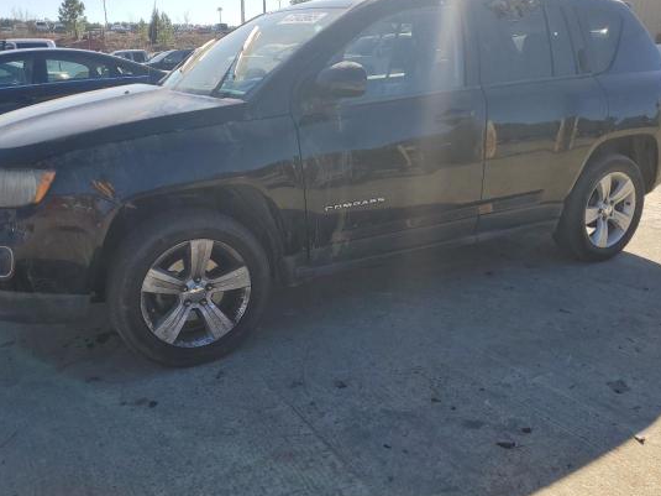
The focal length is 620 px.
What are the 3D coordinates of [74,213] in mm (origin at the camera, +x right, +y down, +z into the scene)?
(-1184, -160, 2813)

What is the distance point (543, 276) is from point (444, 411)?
78.3 inches

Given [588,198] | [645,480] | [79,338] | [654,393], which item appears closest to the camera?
[645,480]

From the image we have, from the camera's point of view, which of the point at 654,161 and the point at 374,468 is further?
the point at 654,161

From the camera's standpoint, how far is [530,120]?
395cm

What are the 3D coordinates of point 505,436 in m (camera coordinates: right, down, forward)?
(0.74, 0.80, 2.66)

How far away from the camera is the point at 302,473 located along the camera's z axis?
244cm

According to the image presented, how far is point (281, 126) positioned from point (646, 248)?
345cm

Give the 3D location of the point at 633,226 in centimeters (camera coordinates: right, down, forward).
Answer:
(232, -16, 478)

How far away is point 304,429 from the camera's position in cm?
271

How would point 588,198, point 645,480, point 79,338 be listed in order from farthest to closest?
point 588,198
point 79,338
point 645,480

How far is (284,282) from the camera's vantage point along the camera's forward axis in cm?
347

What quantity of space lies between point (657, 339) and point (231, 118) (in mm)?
2652

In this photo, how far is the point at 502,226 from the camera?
4123 millimetres

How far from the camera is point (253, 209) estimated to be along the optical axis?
3.25 m

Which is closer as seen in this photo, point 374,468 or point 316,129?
point 374,468

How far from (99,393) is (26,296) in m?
0.58

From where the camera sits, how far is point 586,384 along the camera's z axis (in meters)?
3.07

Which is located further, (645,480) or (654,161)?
(654,161)

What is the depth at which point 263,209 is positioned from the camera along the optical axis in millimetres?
3256

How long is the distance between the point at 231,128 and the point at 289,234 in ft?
2.14

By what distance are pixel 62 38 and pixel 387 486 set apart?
66942mm

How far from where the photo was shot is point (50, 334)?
141 inches
